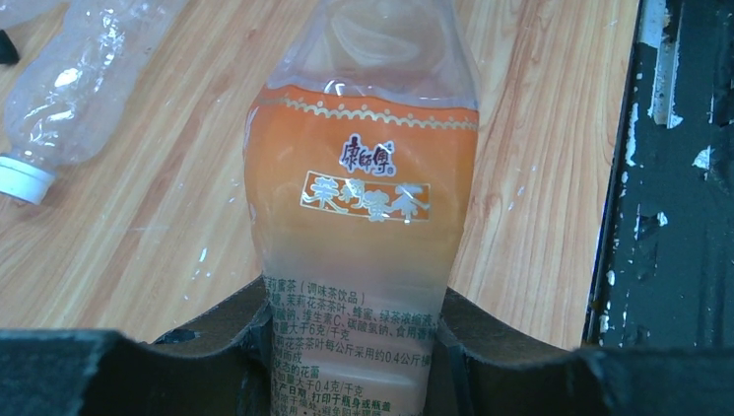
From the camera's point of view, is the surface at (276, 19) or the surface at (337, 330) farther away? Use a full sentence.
Measured from the camera, the farther of the surface at (337, 330) and the surface at (276, 19) is the surface at (276, 19).
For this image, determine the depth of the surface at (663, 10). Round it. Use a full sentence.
The estimated depth of the surface at (663, 10) from the camera is 11 inches.
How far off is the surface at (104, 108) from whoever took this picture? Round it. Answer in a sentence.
The camera's distance to the surface at (104, 108) comes out to 11 inches.
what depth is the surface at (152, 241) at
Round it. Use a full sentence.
Relative to the camera, the surface at (152, 241) sits at a depth of 10 inches.
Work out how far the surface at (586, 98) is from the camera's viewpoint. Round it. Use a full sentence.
Looking through the camera, the surface at (586, 98) is about 10 inches away.
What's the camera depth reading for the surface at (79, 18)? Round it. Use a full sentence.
Along the camera's viewing axis, the surface at (79, 18) is 11 inches out.
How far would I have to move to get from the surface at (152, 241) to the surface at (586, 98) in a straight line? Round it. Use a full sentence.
The straight-line distance between the surface at (152, 241) and the surface at (586, 98) is 11 inches.
